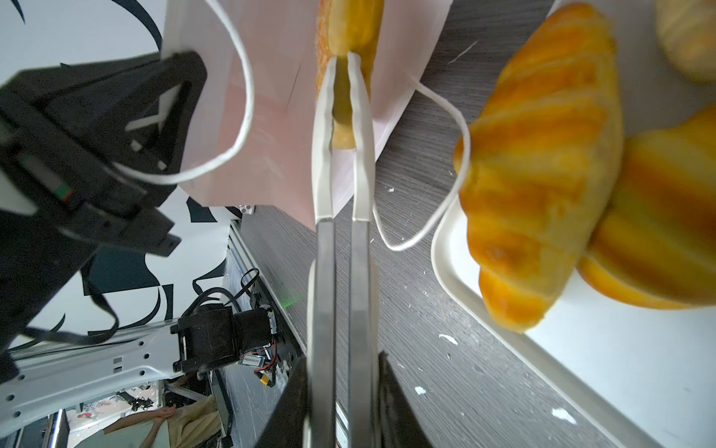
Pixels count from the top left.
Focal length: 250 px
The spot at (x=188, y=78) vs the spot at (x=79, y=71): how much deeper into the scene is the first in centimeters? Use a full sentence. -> In this image, the spot at (x=188, y=78) is behind the spot at (x=79, y=71) by roughly 3 centimetres.
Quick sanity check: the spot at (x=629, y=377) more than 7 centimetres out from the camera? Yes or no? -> Yes.
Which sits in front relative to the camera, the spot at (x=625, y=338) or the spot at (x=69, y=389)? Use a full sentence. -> Of the spot at (x=69, y=389) and the spot at (x=625, y=338), the one nearer the lens is the spot at (x=625, y=338).
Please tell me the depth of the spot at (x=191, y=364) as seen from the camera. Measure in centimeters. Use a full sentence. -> The distance between the lens and the spot at (x=191, y=364) is 34 centimetres.
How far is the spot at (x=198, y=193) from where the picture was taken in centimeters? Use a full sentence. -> The spot at (x=198, y=193) lies at roughly 19 centimetres from the camera.
